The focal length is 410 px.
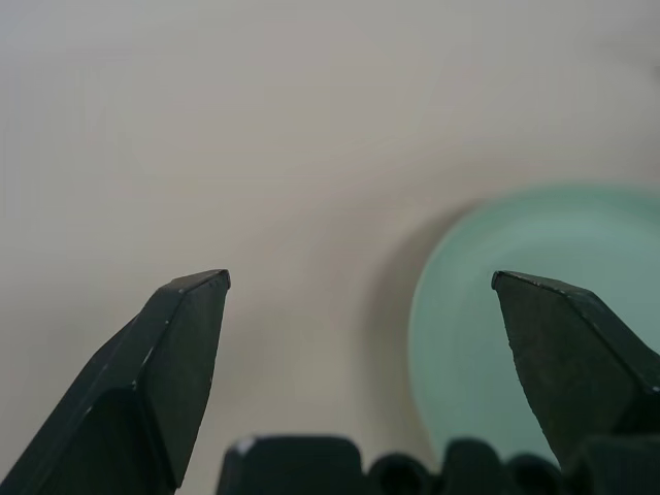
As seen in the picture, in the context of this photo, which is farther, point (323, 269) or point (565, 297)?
point (323, 269)

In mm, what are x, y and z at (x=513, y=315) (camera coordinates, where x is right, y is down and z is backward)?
(42, 15, -94)

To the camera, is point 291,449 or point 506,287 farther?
point 506,287

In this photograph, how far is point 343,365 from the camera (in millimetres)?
177

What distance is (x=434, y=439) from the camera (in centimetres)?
15.6

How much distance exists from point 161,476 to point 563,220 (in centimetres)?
21.1

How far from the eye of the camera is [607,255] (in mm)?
199

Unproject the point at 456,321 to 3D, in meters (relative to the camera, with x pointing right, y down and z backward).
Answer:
(0.056, 0.032, -0.179)

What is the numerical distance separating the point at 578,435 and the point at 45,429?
84 mm

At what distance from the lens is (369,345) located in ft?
0.596

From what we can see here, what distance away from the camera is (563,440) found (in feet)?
0.241

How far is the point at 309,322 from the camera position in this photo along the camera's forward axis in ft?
0.615

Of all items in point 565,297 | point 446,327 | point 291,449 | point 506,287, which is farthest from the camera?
point 446,327

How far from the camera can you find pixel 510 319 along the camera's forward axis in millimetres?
96

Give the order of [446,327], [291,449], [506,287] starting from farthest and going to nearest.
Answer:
[446,327] > [506,287] > [291,449]

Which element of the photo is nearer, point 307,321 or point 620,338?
point 620,338

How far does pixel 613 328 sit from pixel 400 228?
0.147 metres

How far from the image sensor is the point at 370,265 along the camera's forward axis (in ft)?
0.668

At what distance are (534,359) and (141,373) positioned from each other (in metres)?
0.074

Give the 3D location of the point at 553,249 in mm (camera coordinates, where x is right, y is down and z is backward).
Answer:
(111, 0, -201)

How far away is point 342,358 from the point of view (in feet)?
0.585

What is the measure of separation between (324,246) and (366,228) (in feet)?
0.081

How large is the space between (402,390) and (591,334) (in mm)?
112
